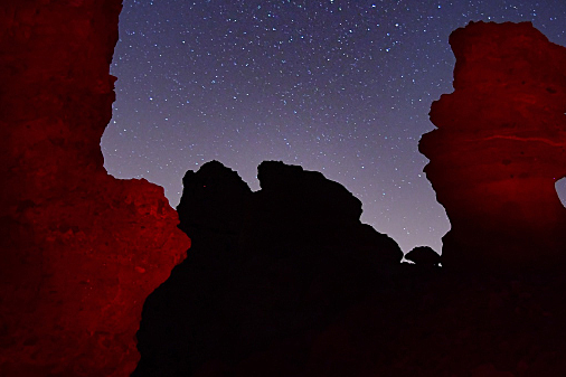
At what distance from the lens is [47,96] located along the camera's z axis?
625 cm

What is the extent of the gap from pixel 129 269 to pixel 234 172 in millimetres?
21432

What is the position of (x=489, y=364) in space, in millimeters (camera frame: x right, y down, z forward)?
(3363, 2824, 10328)

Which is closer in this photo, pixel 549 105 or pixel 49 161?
pixel 49 161

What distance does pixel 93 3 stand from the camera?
6610 mm

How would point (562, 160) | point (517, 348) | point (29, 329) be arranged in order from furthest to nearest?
point (562, 160) > point (517, 348) > point (29, 329)

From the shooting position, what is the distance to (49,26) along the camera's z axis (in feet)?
20.8

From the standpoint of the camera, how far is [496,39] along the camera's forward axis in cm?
1731

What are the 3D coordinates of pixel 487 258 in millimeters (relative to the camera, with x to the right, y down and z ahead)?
(5302, 1800, 16221)

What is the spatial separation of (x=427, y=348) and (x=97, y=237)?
7.47 metres

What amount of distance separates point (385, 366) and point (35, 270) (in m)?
7.47

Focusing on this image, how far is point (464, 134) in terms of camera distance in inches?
679

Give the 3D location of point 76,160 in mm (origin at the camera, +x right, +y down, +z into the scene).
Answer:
(-2064, -298, 6454)

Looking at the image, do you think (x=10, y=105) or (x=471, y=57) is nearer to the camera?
(x=10, y=105)

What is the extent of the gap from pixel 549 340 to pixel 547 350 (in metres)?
0.38

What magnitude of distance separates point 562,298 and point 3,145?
1040 centimetres

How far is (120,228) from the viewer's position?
258 inches

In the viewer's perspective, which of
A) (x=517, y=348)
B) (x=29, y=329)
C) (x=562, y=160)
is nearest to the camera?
(x=29, y=329)

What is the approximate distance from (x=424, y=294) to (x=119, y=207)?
9043 millimetres

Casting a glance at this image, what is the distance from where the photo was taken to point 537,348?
1057 cm

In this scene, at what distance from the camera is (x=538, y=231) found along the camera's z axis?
53.8 ft

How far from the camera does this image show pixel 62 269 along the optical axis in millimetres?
6091

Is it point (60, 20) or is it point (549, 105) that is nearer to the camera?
point (60, 20)
